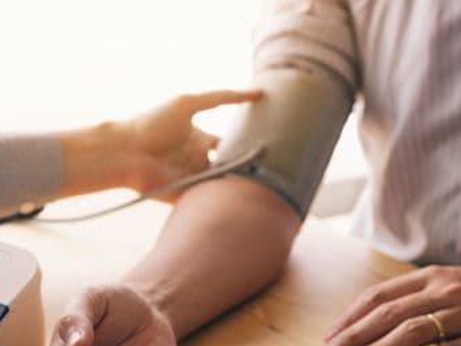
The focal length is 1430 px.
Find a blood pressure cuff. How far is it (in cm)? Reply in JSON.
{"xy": [290, 132], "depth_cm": 134.1}
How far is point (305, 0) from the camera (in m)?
1.402
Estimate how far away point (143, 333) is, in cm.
113.7
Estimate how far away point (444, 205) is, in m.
1.366
